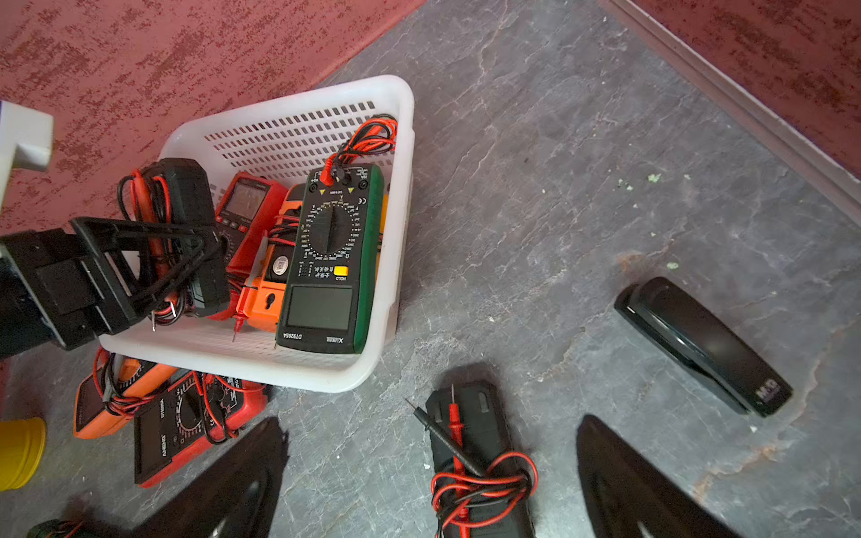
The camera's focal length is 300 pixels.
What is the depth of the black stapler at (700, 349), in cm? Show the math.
True size ≈ 4.4 cm
Edges: (685, 369), (723, 323)
Size in the image = √((723 - 685)² + (369 - 323)²) = 60 px
Distance = focal length · true size / size in the image = 300 · 4.4 / 60 = 22.0 cm
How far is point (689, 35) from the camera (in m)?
0.347
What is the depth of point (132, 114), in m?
0.446
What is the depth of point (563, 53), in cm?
35.0
